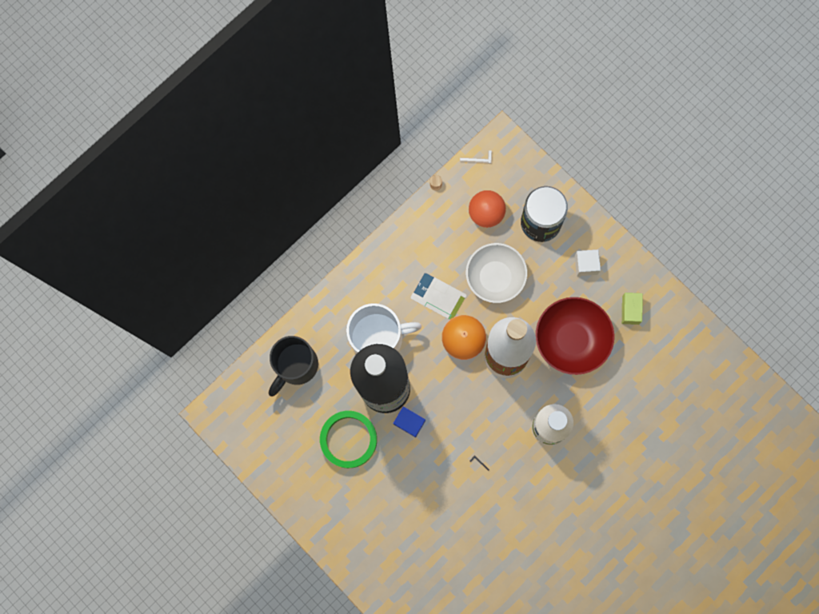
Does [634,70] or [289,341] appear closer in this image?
[289,341]

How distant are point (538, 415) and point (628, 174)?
1.275m

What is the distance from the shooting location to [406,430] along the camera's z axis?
1932 mm

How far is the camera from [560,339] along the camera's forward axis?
1.979 meters

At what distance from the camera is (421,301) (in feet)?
6.569

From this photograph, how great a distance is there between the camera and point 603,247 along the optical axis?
79.21 inches

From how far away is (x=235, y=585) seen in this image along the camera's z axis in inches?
109.83

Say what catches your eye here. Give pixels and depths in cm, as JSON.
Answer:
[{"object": "can", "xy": [544, 213], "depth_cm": 191.3}]

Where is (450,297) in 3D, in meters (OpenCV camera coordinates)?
(0.073, -0.016, 2.002)

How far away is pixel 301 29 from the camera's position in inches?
77.84

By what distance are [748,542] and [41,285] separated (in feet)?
6.276

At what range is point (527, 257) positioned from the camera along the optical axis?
6.602 feet

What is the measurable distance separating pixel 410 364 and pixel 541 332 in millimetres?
237

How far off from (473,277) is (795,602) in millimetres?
775

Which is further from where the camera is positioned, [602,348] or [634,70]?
[634,70]

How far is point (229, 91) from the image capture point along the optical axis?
6.399 ft

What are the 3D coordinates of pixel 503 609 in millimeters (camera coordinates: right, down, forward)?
(159, 513, 1900)

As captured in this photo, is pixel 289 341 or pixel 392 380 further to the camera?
pixel 289 341
